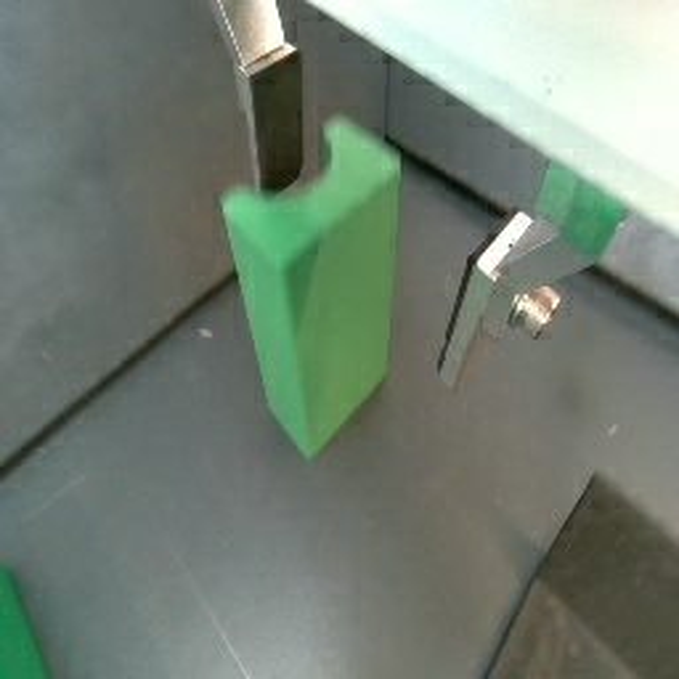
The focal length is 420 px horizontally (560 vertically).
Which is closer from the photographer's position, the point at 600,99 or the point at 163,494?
the point at 600,99

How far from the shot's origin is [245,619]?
0.569ft

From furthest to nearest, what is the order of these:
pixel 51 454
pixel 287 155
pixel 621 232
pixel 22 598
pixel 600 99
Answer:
pixel 621 232
pixel 51 454
pixel 22 598
pixel 287 155
pixel 600 99

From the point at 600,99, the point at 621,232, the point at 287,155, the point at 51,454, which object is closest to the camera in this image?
the point at 600,99

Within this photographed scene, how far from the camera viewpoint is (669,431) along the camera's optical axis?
204 millimetres

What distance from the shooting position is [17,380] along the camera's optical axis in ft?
0.680

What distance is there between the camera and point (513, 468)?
0.654 feet

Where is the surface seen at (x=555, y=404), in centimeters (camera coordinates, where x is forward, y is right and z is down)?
(21.5, 11.7, 2.4)

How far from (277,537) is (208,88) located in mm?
202

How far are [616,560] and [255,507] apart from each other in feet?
0.487

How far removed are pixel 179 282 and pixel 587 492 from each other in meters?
0.220

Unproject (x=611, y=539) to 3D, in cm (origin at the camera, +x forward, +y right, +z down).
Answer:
(15.4, 10.5, 5.5)

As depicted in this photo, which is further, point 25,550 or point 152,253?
point 152,253

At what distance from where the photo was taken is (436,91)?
30.3 cm

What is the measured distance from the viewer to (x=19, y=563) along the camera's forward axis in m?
0.189

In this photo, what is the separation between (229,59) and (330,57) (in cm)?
7.6

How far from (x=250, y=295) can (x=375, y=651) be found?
117 millimetres

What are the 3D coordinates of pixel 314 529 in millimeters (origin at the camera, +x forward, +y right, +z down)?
(190, -8, 64)

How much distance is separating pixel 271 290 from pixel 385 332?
0.254 feet

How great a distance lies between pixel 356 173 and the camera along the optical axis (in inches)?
5.88

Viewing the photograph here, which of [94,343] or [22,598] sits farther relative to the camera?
[94,343]

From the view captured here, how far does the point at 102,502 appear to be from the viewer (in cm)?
20.1

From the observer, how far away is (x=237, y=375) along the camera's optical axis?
234 millimetres
